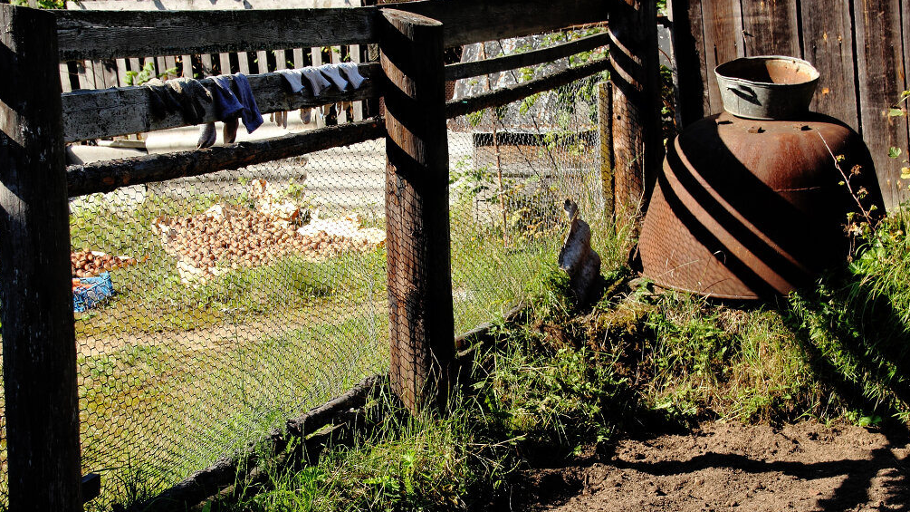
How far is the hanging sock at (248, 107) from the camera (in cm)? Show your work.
Endpoints: (235, 73), (256, 128)
Real span ≈ 20.7 cm
Span in the image = sqrt((256 - 235)^2 + (128 - 73)^2) = 59 px
Focal length ≈ 890 px
Depth = focal length * real span / span in the image = 890 * 20.7 / 59 = 312.3 cm
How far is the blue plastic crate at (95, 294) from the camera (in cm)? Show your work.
Endpoints: (72, 297), (113, 288)
Real span ≈ 19.2 cm
Span in the image = sqrt((113 - 72)^2 + (297 - 288)^2) = 42 px
Depth = focal length * real span / span in the image = 890 * 19.2 / 42 = 406.9 cm
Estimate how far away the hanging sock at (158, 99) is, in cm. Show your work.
Endpoints: (143, 82), (165, 119)
Real span ≈ 13.5 cm
Span in the image = sqrt((165 - 143)^2 + (119 - 82)^2) = 43 px
Depth = focal length * real span / span in the image = 890 * 13.5 / 43 = 279.4 cm
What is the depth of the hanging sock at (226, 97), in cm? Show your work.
Endpoints: (214, 76), (231, 121)
Real span ≈ 16.4 cm
Span in the image = sqrt((231 - 214)^2 + (121 - 76)^2) = 48 px
Depth = focal length * real span / span in the image = 890 * 16.4 / 48 = 304.1 cm
